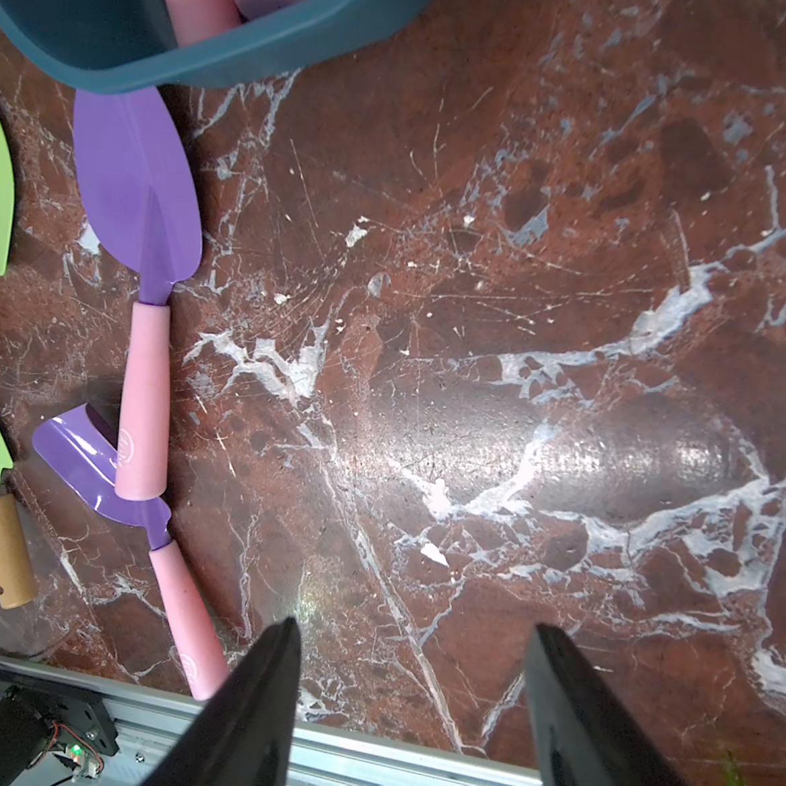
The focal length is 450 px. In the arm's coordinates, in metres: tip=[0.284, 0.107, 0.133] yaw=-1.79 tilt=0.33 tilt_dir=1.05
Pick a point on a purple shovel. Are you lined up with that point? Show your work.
Purple shovel: pixel (131, 158)
Going straight down, the gripper lands at: (501, 400)
Gap right in the image ≈ -0.179 m
Gap up in the image ≈ 0.097 m
Image right, in the arm's axes = (cos(yaw), sin(yaw)) = (cos(-1.79), sin(-1.79)) = (-0.217, -0.976)
Image up, in the arm's axes = (-sin(yaw), cos(yaw)) = (0.976, -0.217)
Move = gap right * image right + gap up * image up = -0.179 * (-0.217, -0.976) + 0.097 * (0.976, -0.217) = (0.134, 0.154) m
Goal = tip + move = (0.284, 0.107) + (0.134, 0.154) = (0.418, 0.261) m
Length of the move = sqrt(0.134^2 + 0.154^2) = 0.204 m
Lined up (within 0.02 m)? 0.204 >= 0.02, so no
